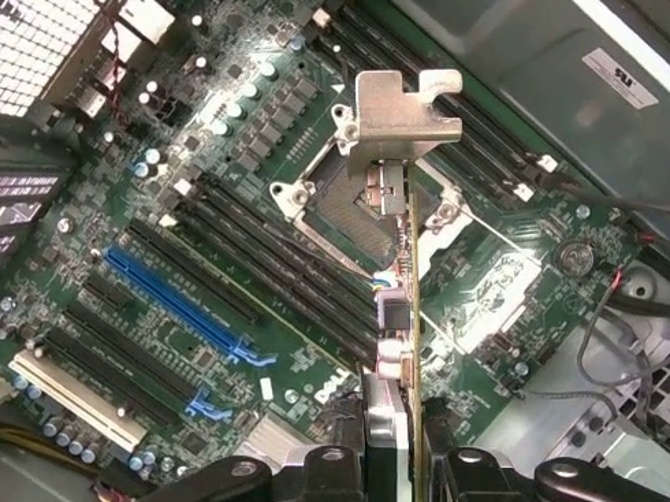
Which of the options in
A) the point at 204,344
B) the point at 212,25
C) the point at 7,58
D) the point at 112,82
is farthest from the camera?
the point at 204,344

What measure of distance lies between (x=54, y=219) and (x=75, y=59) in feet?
0.308

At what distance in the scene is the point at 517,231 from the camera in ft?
1.023

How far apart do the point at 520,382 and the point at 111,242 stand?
256mm

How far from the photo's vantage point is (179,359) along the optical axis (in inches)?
12.73

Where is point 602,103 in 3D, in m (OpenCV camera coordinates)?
(0.113, -0.063, 0.222)

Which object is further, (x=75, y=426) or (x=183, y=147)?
(x=75, y=426)

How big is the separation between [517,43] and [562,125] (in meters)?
0.064

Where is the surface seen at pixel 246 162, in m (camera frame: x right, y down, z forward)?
(-0.049, -0.050, 0.304)

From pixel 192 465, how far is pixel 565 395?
0.223 m

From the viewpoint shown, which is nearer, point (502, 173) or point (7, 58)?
point (7, 58)

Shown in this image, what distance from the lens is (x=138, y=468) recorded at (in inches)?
12.91

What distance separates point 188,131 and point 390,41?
0.123 metres

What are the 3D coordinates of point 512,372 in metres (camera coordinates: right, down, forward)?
(0.108, 0.074, 0.322)

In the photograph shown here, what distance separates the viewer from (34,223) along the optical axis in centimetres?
31.2

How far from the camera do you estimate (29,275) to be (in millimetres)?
318

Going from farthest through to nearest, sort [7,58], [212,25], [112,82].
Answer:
[212,25]
[112,82]
[7,58]

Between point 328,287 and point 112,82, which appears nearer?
point 112,82

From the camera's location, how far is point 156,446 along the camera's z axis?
0.330 metres

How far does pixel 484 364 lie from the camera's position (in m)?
0.321

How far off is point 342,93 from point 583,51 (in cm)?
13.7

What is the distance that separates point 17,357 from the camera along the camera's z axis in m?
0.311

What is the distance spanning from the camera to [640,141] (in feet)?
0.743
